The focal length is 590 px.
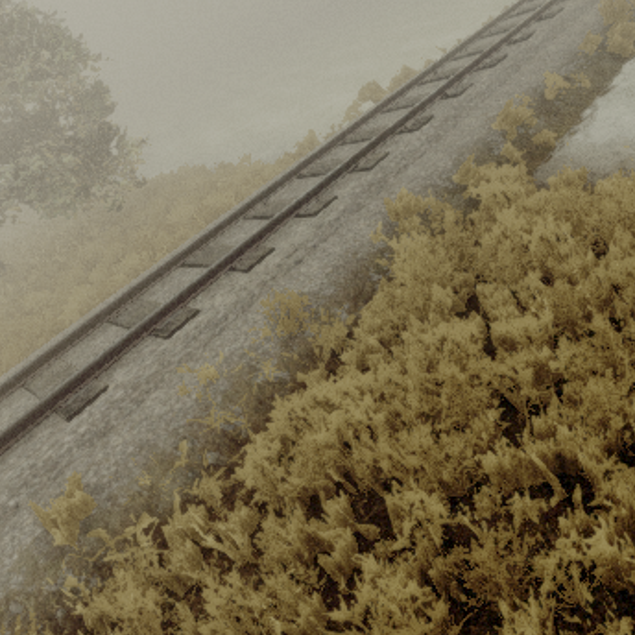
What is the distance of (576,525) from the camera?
372cm

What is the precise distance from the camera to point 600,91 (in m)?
9.47

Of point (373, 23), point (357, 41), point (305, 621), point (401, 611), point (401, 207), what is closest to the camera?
point (401, 611)

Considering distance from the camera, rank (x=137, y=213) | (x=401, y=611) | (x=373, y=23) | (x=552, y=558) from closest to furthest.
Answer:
1. (x=552, y=558)
2. (x=401, y=611)
3. (x=137, y=213)
4. (x=373, y=23)

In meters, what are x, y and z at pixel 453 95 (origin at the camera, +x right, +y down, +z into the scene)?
(2.58, -4.26, 10.63)

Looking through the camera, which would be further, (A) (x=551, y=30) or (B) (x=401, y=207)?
(A) (x=551, y=30)

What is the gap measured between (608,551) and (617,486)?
16.7 inches

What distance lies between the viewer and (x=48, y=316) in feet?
37.2

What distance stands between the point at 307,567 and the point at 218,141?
22.5 metres

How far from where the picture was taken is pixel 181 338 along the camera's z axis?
24.4 feet

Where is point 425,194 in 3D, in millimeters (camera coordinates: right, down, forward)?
(1529, -1768, 8128)

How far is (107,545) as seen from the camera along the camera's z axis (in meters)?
5.27

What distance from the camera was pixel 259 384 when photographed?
6.41m

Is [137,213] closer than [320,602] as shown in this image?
No

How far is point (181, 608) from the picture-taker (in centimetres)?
473

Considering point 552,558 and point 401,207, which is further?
point 401,207

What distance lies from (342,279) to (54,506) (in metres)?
3.72

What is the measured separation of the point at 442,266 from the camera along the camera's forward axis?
6502mm

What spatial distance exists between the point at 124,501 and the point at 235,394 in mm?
1378

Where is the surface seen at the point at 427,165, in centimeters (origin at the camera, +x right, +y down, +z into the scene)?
(170, -239, 885)

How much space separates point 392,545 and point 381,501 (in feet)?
1.50

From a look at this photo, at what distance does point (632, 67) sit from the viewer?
1001cm

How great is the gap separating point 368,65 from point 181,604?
24810mm
